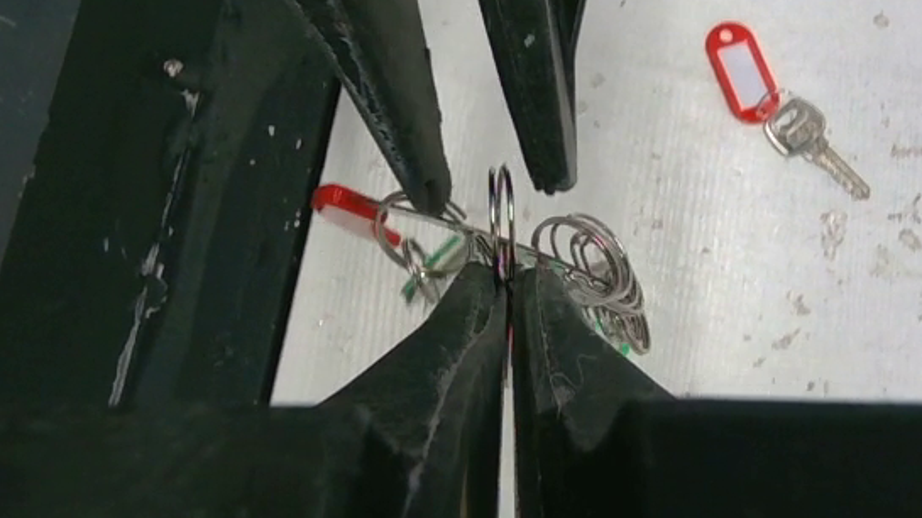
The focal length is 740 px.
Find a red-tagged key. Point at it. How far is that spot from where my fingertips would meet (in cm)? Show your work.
Where the fingertips would meet: pixel (507, 283), depth: about 14.9 cm
Red-tagged key: pixel (740, 63), depth: about 32.9 cm
Ahead = object depth - fingertip depth = 32.9 - 14.9 = 18.0 cm
Right of the fingertips: about 10.1 cm
Down from the fingertips: about -7.6 cm
Straight-line distance = sqrt(ahead^2 + right^2 + down^2) = sqrt(18.0^2 + 10.1^2 + (-7.6)^2) = 22.0 cm
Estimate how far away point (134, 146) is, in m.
0.340
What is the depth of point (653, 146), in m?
0.326
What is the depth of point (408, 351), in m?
0.096
